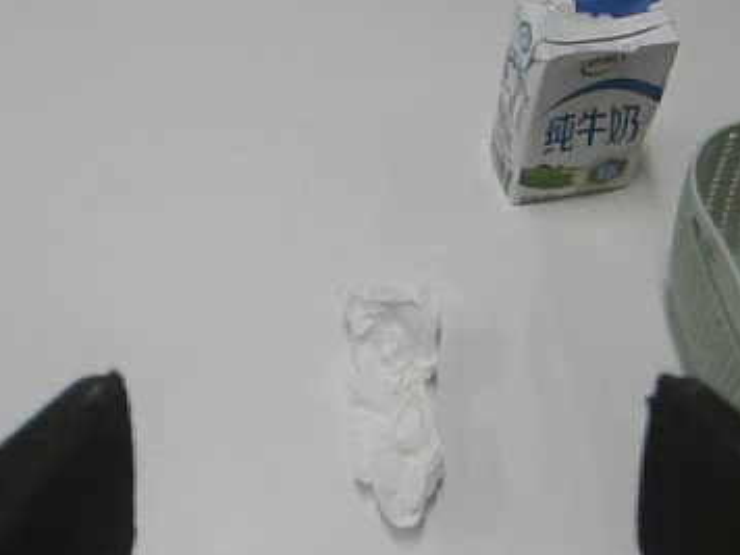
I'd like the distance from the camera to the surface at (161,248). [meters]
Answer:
It's 0.482 meters away.
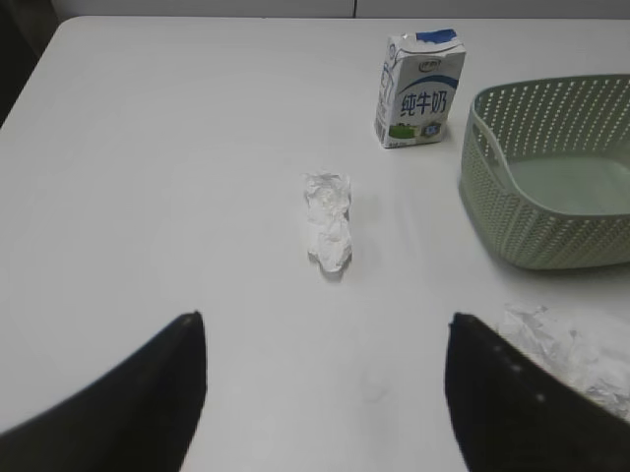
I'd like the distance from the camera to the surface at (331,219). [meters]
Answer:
It's 0.406 meters away.
